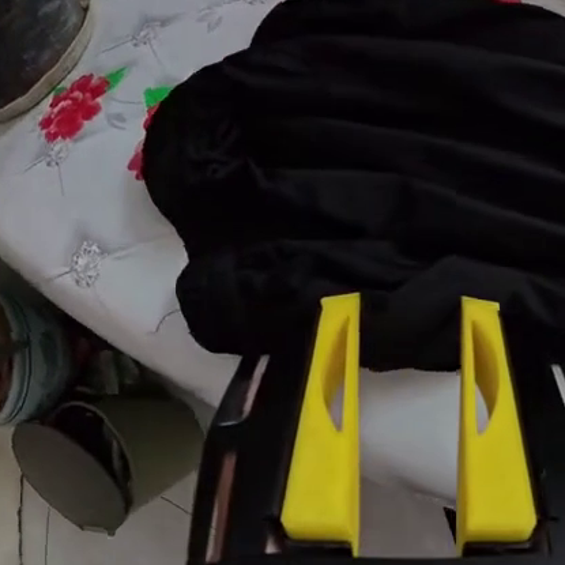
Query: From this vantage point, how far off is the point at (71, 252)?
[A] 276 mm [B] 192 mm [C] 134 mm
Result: [A] 276 mm
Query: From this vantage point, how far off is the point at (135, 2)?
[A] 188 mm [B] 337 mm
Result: [B] 337 mm
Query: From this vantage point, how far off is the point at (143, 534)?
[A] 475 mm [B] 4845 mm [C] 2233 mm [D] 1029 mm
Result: [D] 1029 mm
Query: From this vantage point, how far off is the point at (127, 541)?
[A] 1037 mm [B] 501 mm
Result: [A] 1037 mm
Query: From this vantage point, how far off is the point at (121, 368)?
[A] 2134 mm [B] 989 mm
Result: [B] 989 mm
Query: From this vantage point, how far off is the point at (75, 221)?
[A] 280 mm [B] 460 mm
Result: [A] 280 mm
